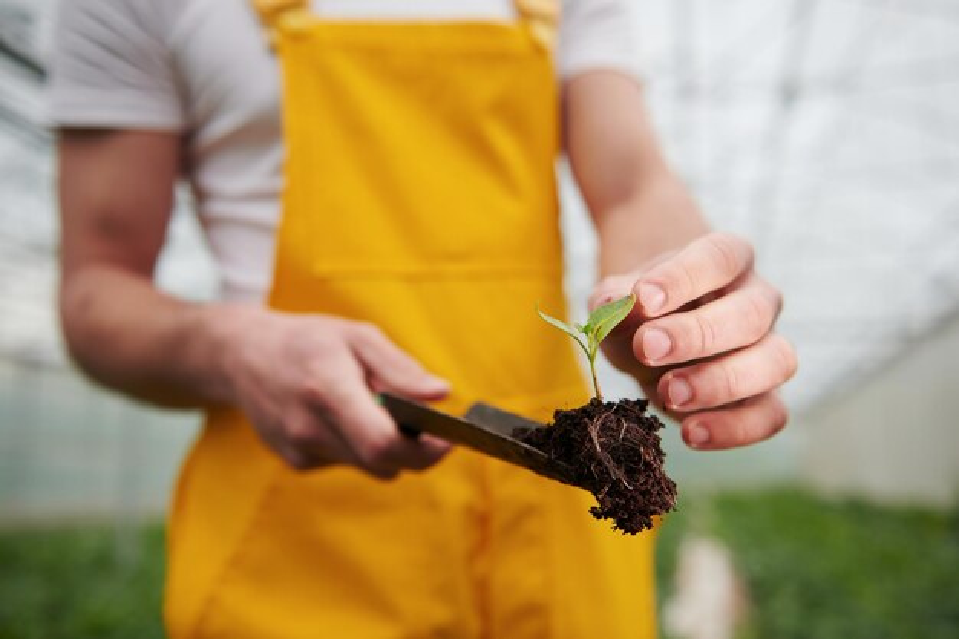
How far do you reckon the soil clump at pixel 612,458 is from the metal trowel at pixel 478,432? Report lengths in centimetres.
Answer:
approx 8.5 cm
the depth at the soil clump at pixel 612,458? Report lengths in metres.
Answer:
Roughly 0.608 m.
